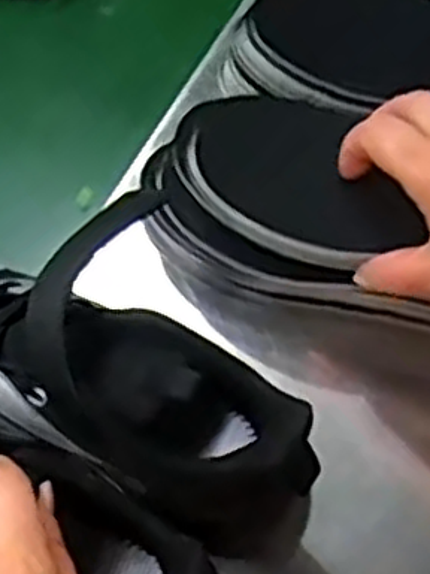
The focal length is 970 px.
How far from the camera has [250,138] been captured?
47.5 cm

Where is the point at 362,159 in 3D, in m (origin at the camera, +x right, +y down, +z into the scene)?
(0.063, -0.054, 0.434)

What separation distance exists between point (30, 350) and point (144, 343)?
0.047 metres

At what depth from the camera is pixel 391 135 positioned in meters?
0.421

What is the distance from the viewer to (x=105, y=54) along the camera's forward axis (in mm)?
599

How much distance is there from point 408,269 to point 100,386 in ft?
0.464

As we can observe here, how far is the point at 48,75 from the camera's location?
58.8 cm

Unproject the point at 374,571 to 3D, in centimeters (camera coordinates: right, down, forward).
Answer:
(8.4, 15.1, 51.3)

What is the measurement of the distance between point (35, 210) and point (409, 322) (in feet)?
0.700

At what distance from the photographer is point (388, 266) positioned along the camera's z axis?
0.437 metres

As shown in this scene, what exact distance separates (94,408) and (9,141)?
24.1cm

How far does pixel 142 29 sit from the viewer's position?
0.608 metres

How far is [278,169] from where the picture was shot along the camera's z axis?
0.471 meters

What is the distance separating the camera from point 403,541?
0.519m

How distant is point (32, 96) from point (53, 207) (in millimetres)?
76

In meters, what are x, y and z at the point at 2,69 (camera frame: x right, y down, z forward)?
(-0.127, -0.129, 0.583)

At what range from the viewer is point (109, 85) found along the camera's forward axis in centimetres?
58.9
